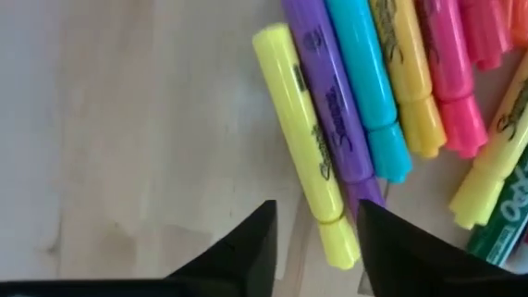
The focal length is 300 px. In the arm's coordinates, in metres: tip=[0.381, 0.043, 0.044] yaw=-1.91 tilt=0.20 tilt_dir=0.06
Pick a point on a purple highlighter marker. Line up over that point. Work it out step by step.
Purple highlighter marker: pixel (334, 102)
Going straight down, the gripper lands at: (321, 190)
Error right in the picture ≈ 0.005 m
Error up in the picture ≈ 0.041 m
Picture right, in the arm's axes = (cos(yaw), sin(yaw)) = (cos(-1.91), sin(-1.91)) = (-0.333, -0.943)
Picture up, in the arm's axes = (-sin(yaw), cos(yaw)) = (0.943, -0.333)
Move = error right · picture right + error up · picture up = 0.005 · (-0.333, -0.943) + 0.041 · (0.943, -0.333) = (0.037, -0.018) m
New position = tip + move = (0.381, 0.043) + (0.037, -0.018) = (0.418, 0.025) m
Length of the move = √(0.037² + (-0.018)²) = 0.041 m
Lined up before moving (within 0.02 m)? 0.041 ≥ 0.02, so no
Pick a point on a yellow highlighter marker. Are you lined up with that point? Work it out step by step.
Yellow highlighter marker: pixel (305, 143)
Going straight down, the gripper lands at: (321, 190)
Error right in the picture ≈ -0.008 m
Error up in the picture ≈ 0.022 m
Picture right, in the arm's axes = (cos(yaw), sin(yaw)) = (cos(-1.91), sin(-1.91)) = (-0.333, -0.943)
Picture up, in the arm's axes = (-sin(yaw), cos(yaw)) = (0.943, -0.333)
Move = error right · picture right + error up · picture up = -0.008 · (-0.333, -0.943) + 0.022 · (0.943, -0.333) = (0.023, 0.000) m
New position = tip + move = (0.381, 0.043) + (0.023, 0.000) = (0.404, 0.043) m
Length of the move = √(0.023² + 0.000²) = 0.023 m
Lined up (within 0.02 m)? 0.023 ≥ 0.02, so no
